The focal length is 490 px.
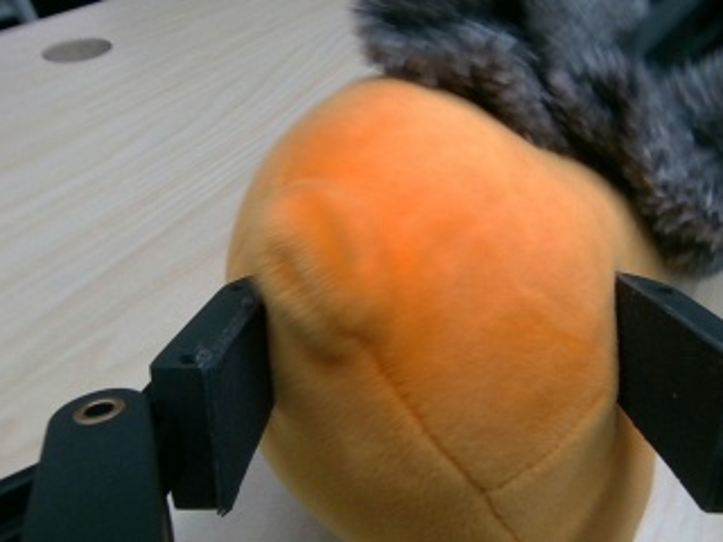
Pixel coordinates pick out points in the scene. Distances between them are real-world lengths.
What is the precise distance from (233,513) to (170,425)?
0.098 metres

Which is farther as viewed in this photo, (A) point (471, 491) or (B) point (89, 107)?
(B) point (89, 107)

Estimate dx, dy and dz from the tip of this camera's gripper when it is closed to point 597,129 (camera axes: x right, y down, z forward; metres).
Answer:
(0.038, -0.041, 0.001)

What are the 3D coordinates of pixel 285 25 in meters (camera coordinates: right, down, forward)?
(-0.064, -0.211, 0.427)

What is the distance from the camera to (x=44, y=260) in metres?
0.231

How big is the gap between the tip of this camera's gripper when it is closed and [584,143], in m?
0.053

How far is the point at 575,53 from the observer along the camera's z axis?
0.363 feet

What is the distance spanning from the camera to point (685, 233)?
114 millimetres

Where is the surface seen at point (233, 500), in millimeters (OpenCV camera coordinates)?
(-19, 34, 74)

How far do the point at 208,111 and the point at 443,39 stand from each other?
0.811ft

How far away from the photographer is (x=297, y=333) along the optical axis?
0.081m

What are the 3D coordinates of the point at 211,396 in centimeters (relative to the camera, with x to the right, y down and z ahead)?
(-2.0, 1.7, 6.7)

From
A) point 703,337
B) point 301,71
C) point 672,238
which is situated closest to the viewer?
point 703,337

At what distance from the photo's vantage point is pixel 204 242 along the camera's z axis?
0.771 feet

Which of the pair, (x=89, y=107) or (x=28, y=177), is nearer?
(x=28, y=177)

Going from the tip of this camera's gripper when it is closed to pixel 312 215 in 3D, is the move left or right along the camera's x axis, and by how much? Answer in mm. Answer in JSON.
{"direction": "left", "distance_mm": 26}

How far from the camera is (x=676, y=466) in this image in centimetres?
7.2

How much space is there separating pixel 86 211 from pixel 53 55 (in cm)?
22.0

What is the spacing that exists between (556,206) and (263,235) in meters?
0.058

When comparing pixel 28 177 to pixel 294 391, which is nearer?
pixel 294 391

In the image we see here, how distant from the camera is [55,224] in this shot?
248 millimetres

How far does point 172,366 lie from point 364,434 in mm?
32

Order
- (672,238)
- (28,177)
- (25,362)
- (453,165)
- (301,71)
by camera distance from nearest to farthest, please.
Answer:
1. (453,165)
2. (672,238)
3. (25,362)
4. (28,177)
5. (301,71)

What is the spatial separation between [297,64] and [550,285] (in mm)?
342

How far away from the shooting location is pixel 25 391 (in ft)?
0.599

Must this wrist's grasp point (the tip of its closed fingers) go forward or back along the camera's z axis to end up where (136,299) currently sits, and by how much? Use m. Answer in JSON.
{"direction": "forward", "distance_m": 0.099}

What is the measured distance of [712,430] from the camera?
0.065 m
